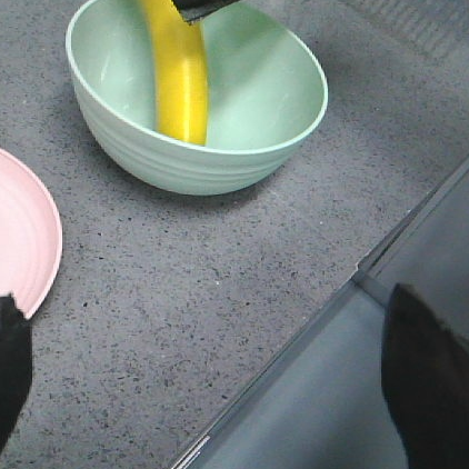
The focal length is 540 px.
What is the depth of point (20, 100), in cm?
47.0
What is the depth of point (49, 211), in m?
0.379
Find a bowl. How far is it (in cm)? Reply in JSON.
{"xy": [268, 91], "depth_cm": 48.0}
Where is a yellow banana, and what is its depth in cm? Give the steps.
Pixel: (176, 39)
Opposite edges: (154, 63), (205, 54)
Apparent size = sqrt((205 - 154)^2 + (63 - 54)^2) = 52 px
Real size: about 4.1 cm
Distance from the camera = focal length * real size / apparent size = 540 * 4.1 / 52 = 42.6 cm
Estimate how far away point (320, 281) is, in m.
0.426
